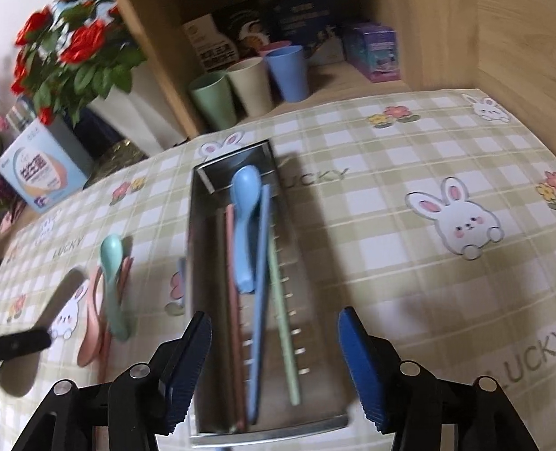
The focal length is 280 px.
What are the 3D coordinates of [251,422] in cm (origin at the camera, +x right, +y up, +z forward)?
(-1.8, -13.7, 15.8)

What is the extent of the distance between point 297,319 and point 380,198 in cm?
14.3

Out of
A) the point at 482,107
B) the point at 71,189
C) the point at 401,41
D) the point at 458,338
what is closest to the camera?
the point at 458,338

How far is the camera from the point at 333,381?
16.5cm

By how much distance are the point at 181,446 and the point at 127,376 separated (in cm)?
15.4

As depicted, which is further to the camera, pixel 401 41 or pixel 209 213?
pixel 401 41

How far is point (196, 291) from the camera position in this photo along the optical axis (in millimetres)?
207

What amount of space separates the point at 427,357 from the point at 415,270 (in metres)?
0.071

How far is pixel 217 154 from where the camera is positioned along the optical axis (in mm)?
400

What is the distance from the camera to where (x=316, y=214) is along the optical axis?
0.881ft

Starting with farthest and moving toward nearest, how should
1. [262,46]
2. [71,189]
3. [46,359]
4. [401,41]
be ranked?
[71,189]
[262,46]
[401,41]
[46,359]

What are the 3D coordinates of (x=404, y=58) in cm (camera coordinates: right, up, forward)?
(23.9, 32.5, 42.2)

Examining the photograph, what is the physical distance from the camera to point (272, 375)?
0.179 m

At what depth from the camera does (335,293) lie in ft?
0.688

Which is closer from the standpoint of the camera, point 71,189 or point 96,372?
point 96,372

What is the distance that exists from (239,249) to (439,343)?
0.181 metres

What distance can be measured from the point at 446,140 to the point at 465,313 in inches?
8.96

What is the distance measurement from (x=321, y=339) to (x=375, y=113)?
329 mm

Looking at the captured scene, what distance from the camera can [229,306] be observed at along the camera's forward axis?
0.226m

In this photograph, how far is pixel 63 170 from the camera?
55.1cm

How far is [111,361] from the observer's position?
21.7cm

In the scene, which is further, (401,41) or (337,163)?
(401,41)

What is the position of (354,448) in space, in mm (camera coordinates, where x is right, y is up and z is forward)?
(50, -141, 130)
